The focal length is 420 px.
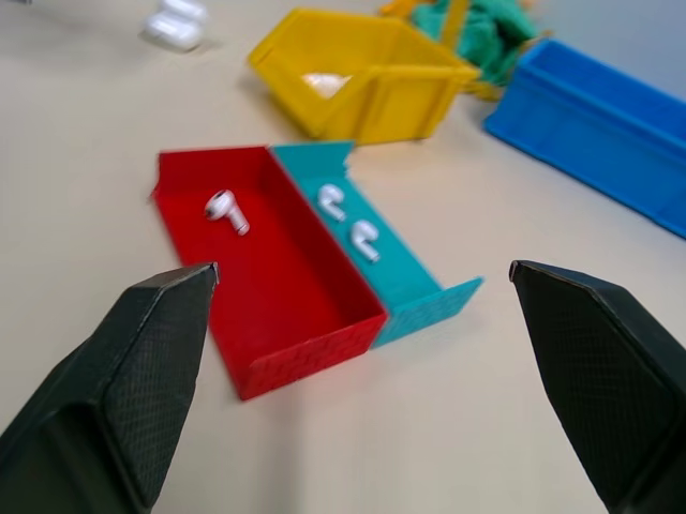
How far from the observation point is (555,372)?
81 millimetres

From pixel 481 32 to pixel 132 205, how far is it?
1.938 feet

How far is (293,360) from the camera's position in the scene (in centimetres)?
18.6

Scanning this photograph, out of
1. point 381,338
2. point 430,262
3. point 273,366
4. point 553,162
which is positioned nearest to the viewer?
point 273,366

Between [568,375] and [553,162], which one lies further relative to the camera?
[553,162]

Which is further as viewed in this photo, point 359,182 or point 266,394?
point 359,182

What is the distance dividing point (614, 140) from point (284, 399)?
465 mm

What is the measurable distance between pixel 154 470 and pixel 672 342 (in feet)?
0.270

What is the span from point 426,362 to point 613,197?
39.5 cm

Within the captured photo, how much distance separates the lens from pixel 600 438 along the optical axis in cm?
6.8

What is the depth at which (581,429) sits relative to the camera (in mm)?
73

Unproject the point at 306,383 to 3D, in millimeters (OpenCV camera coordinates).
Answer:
(-16, 63, 207)

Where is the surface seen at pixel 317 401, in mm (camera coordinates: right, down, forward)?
(-10, 69, 202)

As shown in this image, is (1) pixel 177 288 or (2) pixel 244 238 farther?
(2) pixel 244 238

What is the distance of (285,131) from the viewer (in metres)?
0.384

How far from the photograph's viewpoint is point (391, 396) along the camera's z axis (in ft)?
0.705

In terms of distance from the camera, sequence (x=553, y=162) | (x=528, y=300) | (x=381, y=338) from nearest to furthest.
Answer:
(x=528, y=300) → (x=381, y=338) → (x=553, y=162)

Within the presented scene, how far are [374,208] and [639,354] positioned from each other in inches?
11.01

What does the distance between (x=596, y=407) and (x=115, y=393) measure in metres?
0.075

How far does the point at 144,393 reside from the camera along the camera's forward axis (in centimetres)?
6.4

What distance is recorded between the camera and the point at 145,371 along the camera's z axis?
2.54 inches

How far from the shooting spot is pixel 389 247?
0.981 feet

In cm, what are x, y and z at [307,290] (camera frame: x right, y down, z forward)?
(-1.8, 2.0, 24.6)
